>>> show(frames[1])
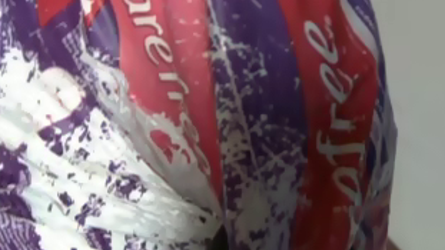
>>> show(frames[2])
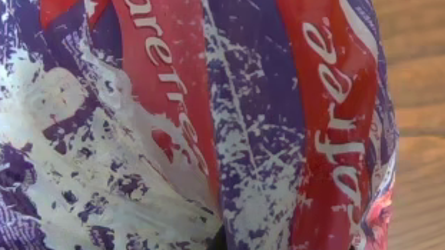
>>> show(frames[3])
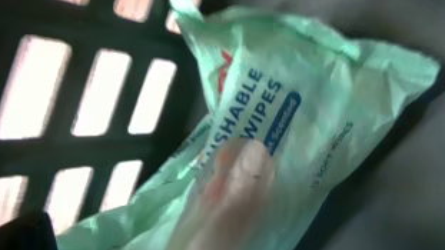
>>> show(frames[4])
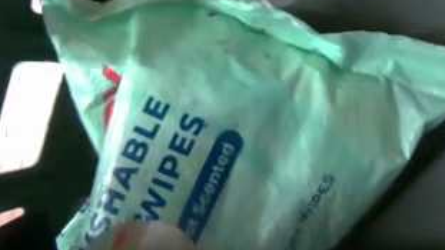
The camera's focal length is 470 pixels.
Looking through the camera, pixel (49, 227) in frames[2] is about 0.106 m away.
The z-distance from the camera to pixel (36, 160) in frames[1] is 0.113 m.
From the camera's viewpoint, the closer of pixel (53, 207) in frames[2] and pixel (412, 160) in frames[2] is pixel (53, 207) in frames[2].
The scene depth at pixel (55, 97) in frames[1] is 0.107 m.
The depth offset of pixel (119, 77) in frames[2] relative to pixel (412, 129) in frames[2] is -0.144 m.
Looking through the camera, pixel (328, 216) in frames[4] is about 0.080 m away.
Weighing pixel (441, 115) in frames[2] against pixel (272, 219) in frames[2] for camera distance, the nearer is pixel (272, 219) in frames[2].
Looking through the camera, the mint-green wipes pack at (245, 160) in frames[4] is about 0.074 m away.
